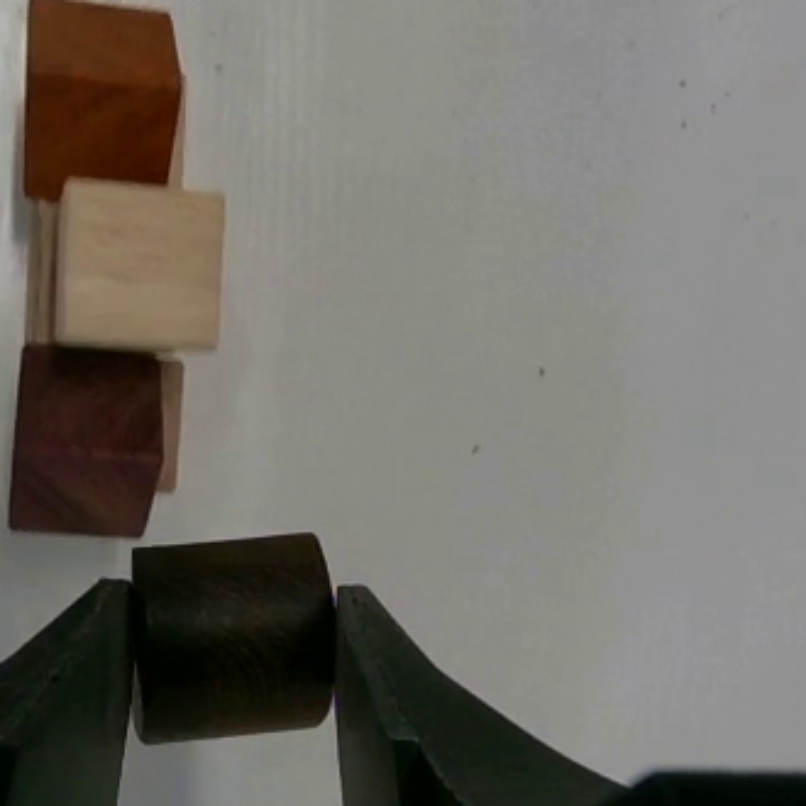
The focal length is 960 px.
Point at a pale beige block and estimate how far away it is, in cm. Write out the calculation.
Position in the image: (137, 282)
Edge pixels: (58, 261), (221, 271)
Apparent size = √((221 - 58)² + (271 - 261)²) = 163 px
Actual size ≈ 3.0 cm
Depth = focal length × actual size / apparent size = 960 × 3.0 / 163 = 17.7 cm
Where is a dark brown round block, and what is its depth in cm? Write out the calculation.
Position in the image: (235, 616)
Edge pixels: (225, 542), (240, 735)
Apparent size = √((240 - 225)² + (735 - 542)²) = 194 px
Actual size ≈ 3.0 cm
Depth = focal length × actual size / apparent size = 960 × 3.0 / 194 = 14.8 cm
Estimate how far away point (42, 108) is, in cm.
18.5
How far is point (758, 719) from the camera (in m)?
0.323
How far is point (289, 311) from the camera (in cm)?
26.2
